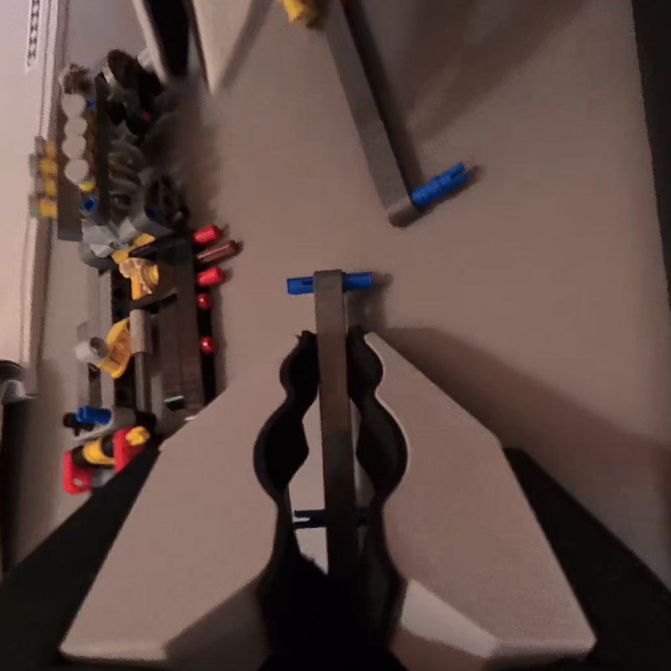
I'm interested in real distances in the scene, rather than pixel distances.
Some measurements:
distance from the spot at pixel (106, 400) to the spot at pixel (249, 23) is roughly 0.129 meters
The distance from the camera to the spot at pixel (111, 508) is 0.081 meters.
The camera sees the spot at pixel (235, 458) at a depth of 0.091 meters.
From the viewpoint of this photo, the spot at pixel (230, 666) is 0.063 meters away.
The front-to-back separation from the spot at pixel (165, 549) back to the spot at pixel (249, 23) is 0.050 meters.
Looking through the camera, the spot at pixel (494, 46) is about 0.156 meters away.
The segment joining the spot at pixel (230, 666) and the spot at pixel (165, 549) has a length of 0.019 meters.
